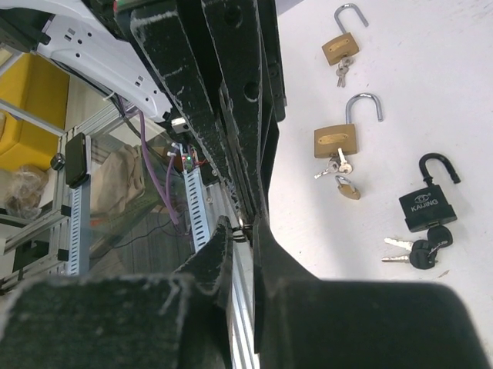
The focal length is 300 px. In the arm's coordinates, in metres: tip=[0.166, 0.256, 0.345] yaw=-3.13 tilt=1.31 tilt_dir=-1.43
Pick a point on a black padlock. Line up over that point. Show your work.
Black padlock: pixel (427, 209)
Going straight down, the gripper lands at: (354, 280)
Error right in the picture ~ 0.106 m
Error up in the picture ~ 0.081 m
Picture right, in the arm's axes = (cos(yaw), sin(yaw)) = (cos(-3.13), sin(-3.13)) = (-1.000, -0.012)
Picture up, in the arm's axes = (-sin(yaw), cos(yaw)) = (0.012, -1.000)
Move = error right * picture right + error up * picture up = 0.106 * (-1.000, -0.012) + 0.081 * (0.012, -1.000) = (-0.105, -0.082) m
Target = tip + move = (0.166, 0.256) + (-0.105, -0.082) = (0.061, 0.174) m
Distance to move = sqrt((-0.105)**2 + (-0.082)**2) = 0.133 m
Lined up before moving (within 0.02 m)? 0.133 >= 0.02, so no
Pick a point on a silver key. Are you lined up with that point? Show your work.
Silver key: pixel (344, 168)
Going straight down, the gripper lands at: (354, 280)
Error right in the picture ~ 0.009 m (measured parallel to the ground, though from here the point appears left of the landing spot)
Error up in the picture ~ 0.171 m
Picture right, in the arm's axes = (cos(yaw), sin(yaw)) = (cos(-3.13), sin(-3.13)) = (-1.000, -0.012)
Picture up, in the arm's axes = (-sin(yaw), cos(yaw)) = (0.012, -1.000)
Move = error right * picture right + error up * picture up = 0.009 * (-1.000, -0.012) + 0.171 * (0.012, -1.000) = (-0.007, -0.171) m
Target = tip + move = (0.166, 0.256) + (-0.007, -0.171) = (0.159, 0.085) m
Distance to move = sqrt((-0.007)**2 + (-0.171)**2) = 0.171 m
Lined up (within 0.02 m)? 0.171 >= 0.02, so no
